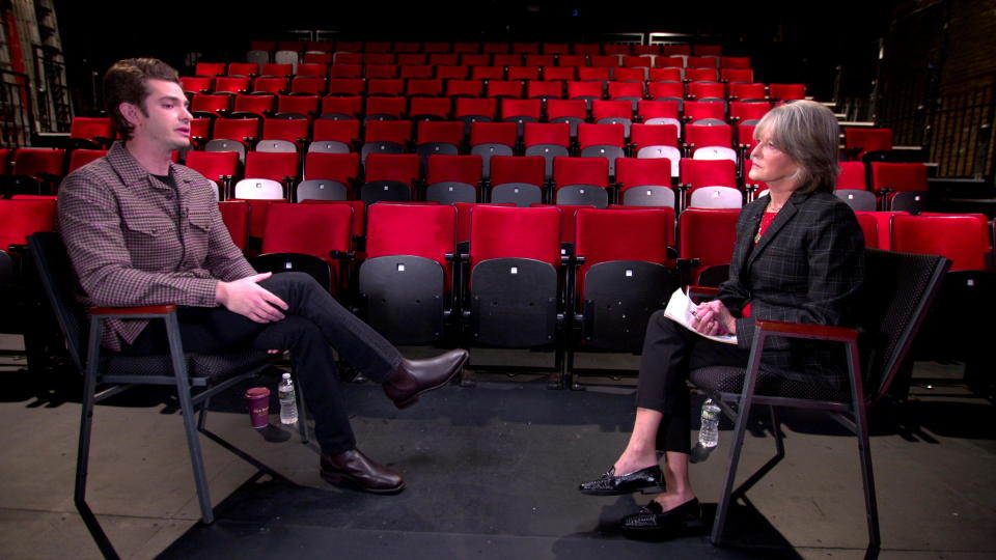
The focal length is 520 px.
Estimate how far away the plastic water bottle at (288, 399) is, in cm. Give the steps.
Endpoints: (285, 372), (289, 426)
True size ≈ 20.6 cm
Size in the image = sqrt((289 - 285)^2 + (426 - 372)^2) = 54 px
Distance from the camera = focal length * true size / size in the image = 520 * 20.6 / 54 = 198.4 cm
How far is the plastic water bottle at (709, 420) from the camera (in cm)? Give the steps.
Endpoints: (711, 398), (707, 447)
True size ≈ 18.2 cm
Size in the image = sqrt((711 - 707)^2 + (447 - 398)^2) = 49 px
Distance from the camera = focal length * true size / size in the image = 520 * 18.2 / 49 = 193.1 cm
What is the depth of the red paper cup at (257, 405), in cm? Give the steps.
Endpoints: (257, 387), (257, 429)
True size ≈ 15.8 cm
Size in the image = 429 - 387 = 42 px
Distance from the camera = focal length * true size / size in the image = 520 * 15.8 / 42 = 195.6 cm
